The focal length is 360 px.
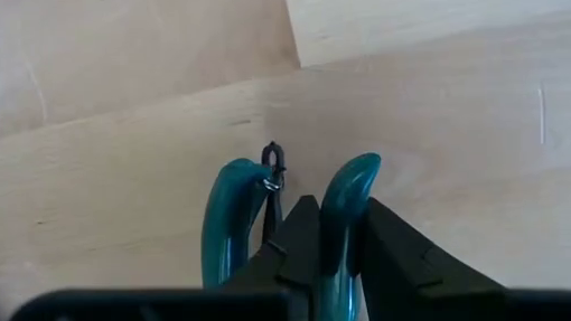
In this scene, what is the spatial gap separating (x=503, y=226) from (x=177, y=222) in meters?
0.11

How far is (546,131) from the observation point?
0.339 feet

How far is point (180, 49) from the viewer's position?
11.4 cm

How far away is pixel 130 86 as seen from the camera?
0.12 m

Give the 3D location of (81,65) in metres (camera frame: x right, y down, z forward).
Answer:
(-0.066, -0.031, 0.120)

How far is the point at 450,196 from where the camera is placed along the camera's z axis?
114mm

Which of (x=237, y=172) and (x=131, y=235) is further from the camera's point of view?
(x=131, y=235)

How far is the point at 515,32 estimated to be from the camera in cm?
9.7

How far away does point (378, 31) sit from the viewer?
103mm

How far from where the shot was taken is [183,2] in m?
0.11

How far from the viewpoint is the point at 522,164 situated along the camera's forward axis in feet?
0.35

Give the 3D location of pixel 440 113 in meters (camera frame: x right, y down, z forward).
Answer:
(0.047, -0.014, 0.107)

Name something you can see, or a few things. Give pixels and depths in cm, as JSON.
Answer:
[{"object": "pruners", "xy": [344, 205], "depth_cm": 9.0}]

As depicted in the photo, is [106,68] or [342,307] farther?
[106,68]

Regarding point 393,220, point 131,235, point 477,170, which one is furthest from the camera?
point 131,235

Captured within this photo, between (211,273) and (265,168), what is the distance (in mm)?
34

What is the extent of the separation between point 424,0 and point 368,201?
0.06m

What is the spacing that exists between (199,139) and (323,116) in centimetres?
4.1
